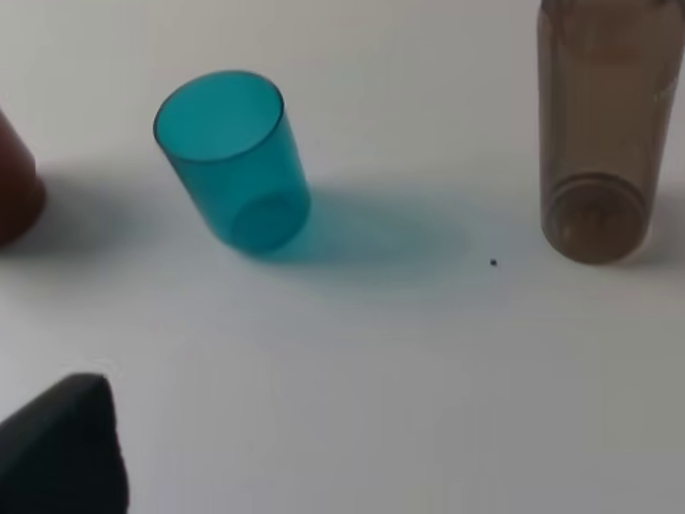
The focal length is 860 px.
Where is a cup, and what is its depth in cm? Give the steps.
Location: (220, 128)
Opposite edges: (195, 79), (291, 236)
Size in pixels = sqrt((291 - 195)^2 + (236 - 79)^2) = 184 px
Real size: about 9.4 cm
Distance = focal length * real size / size in pixels = 860 * 9.4 / 184 = 43.9 cm
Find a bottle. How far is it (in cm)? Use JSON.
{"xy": [595, 170], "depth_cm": 37.2}
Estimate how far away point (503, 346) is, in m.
0.41
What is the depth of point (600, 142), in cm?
35.6
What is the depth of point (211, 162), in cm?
39.2
